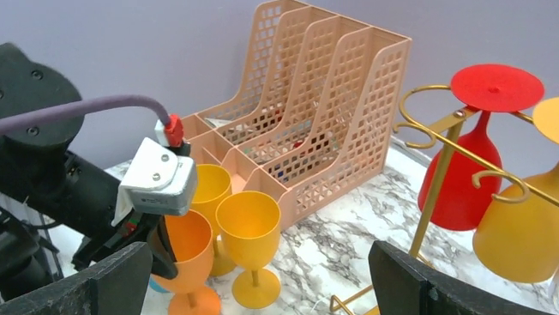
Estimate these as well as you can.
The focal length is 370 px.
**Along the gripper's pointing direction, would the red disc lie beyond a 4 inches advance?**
Yes.

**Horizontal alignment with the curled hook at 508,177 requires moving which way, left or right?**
Right.

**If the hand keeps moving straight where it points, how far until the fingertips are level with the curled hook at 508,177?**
Approximately 3.9 inches.

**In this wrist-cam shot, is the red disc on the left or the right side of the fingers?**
Right.

